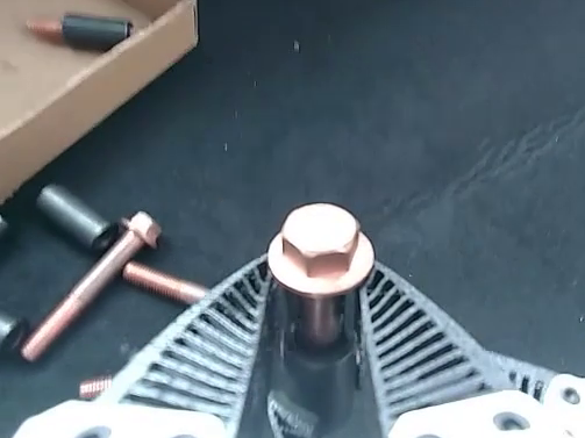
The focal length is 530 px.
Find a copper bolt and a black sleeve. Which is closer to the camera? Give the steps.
Copper bolt: at (320, 246), depth ≈ 10.9 cm
Black sleeve: at (73, 217), depth ≈ 23.4 cm
Depths: 10.9 < 23.4
Answer: copper bolt
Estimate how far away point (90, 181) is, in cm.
25.5
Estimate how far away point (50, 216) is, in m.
0.23
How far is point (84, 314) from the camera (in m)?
0.23
